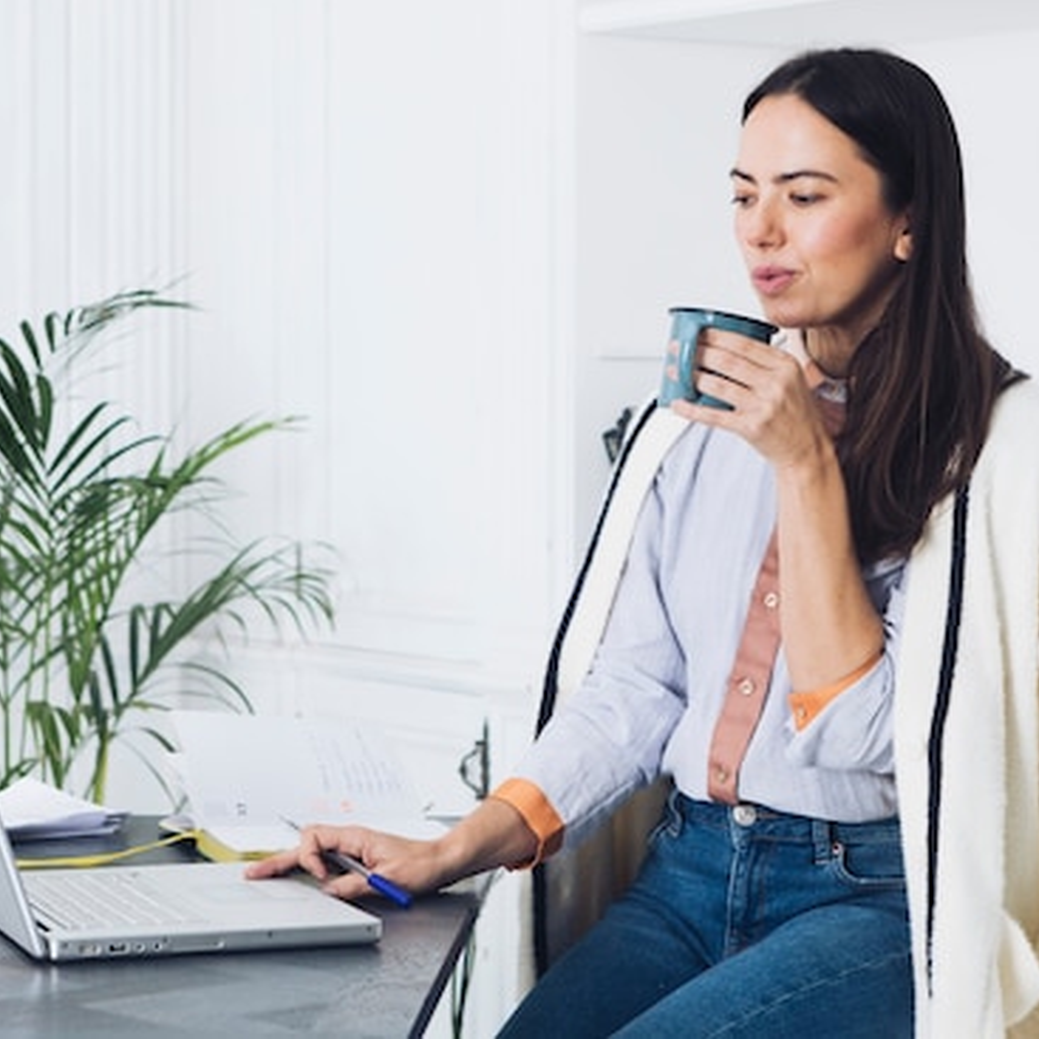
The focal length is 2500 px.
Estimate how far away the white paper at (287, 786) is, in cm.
240.2
